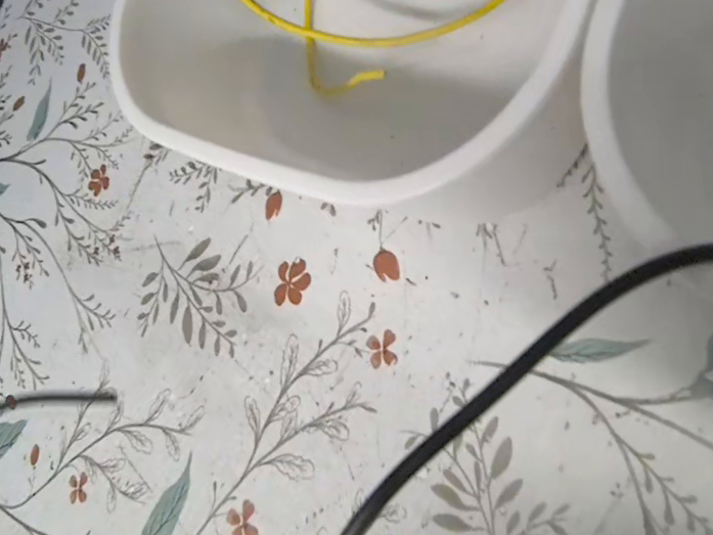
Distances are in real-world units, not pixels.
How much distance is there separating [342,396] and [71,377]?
5.49 inches

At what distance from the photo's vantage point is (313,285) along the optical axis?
0.25 metres

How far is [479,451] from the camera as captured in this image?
204 millimetres

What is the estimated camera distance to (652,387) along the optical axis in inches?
7.20

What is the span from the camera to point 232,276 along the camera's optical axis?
0.27 metres

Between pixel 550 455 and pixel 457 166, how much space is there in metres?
0.09

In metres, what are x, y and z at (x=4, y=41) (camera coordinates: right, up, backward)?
(-0.203, 0.123, -0.397)

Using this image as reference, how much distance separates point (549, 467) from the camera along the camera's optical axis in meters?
0.19

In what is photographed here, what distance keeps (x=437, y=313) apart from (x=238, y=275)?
86mm

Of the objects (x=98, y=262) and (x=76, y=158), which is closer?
(x=98, y=262)

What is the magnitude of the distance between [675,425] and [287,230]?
0.14 metres

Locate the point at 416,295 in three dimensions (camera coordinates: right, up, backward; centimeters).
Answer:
(2.0, -0.8, -22.5)

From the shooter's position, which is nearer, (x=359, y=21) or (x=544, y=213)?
(x=544, y=213)

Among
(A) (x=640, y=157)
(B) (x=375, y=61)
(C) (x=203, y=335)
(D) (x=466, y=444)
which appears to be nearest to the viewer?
(A) (x=640, y=157)

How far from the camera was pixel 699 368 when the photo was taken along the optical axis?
0.18 metres

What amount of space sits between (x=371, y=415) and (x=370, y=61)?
11.8 cm

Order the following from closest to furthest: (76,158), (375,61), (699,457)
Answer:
(699,457), (375,61), (76,158)

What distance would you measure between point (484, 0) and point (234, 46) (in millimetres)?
96

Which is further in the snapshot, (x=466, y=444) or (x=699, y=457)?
(x=466, y=444)

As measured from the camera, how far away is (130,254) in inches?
11.89

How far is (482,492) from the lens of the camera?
20.1cm

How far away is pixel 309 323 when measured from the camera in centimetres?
24.5

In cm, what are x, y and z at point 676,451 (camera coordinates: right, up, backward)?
(8.2, -4.4, -17.7)
